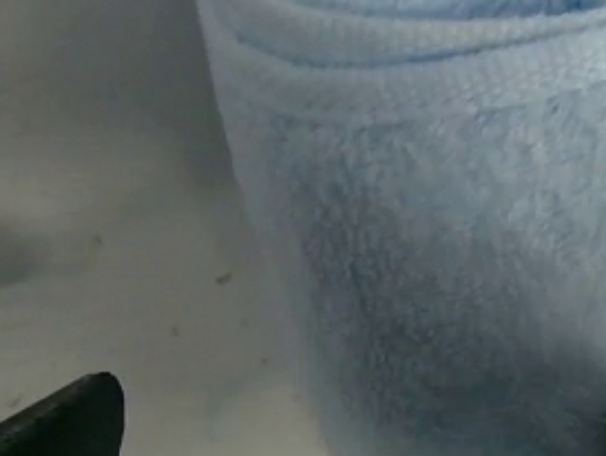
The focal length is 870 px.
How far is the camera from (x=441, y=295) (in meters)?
0.12

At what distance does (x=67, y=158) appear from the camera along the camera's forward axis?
164 mm

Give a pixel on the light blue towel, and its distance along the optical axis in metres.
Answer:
(447, 142), 0.107 metres

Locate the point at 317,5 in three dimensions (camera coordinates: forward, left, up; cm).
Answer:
(10.8, -0.2, 2.8)

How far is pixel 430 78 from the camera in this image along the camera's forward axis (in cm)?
10.5

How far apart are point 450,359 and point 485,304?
0.01 metres

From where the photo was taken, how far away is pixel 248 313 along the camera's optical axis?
0.21m

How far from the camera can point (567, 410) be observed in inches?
4.97

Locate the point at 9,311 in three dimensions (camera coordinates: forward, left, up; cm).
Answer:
(17.4, 5.6, -1.6)

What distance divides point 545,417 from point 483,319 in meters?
0.02

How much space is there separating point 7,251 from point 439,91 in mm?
97

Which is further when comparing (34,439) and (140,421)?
(140,421)

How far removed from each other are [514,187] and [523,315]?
0.02 metres

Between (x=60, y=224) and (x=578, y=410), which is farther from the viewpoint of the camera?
(x=60, y=224)

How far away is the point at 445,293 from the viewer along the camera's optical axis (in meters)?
0.12

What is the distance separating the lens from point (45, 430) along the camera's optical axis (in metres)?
0.12

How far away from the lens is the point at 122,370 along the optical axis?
0.647 feet

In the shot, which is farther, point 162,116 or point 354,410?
point 162,116
